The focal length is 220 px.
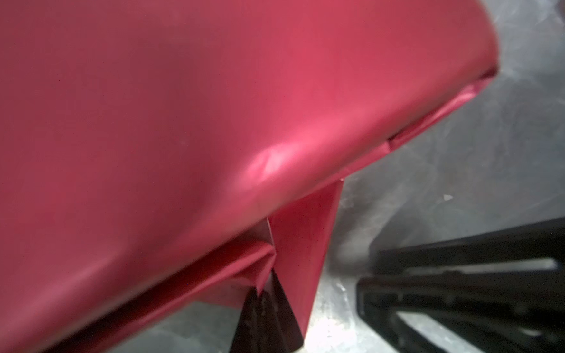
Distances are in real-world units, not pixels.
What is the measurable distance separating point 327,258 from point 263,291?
0.133ft

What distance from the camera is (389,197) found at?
5.18 inches

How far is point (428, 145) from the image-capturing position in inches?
5.67

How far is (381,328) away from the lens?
85mm

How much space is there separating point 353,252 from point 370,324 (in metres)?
0.037

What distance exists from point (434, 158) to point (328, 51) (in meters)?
0.122

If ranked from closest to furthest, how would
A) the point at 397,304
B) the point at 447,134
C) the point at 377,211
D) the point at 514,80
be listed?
the point at 397,304
the point at 377,211
the point at 447,134
the point at 514,80

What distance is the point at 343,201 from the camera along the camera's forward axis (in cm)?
12.5

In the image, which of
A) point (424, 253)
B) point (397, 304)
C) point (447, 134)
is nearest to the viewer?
point (397, 304)

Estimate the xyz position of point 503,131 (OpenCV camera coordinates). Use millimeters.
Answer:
(143, -28, 158)

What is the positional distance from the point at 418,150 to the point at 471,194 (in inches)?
1.60

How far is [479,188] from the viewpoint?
146 mm

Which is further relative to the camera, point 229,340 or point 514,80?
point 514,80

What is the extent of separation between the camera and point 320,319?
0.363 feet

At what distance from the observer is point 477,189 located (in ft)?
0.476

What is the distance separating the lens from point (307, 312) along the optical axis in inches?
4.02

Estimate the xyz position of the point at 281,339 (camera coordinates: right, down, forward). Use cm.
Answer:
(-0.1, 4.7, 6.6)

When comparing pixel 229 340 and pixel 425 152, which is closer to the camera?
pixel 229 340

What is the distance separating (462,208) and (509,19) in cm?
14.3

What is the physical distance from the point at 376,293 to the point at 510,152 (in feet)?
0.465

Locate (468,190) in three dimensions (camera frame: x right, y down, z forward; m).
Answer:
(0.112, 0.008, 0.144)

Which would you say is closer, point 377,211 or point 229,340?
point 229,340

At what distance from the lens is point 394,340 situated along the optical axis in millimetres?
84
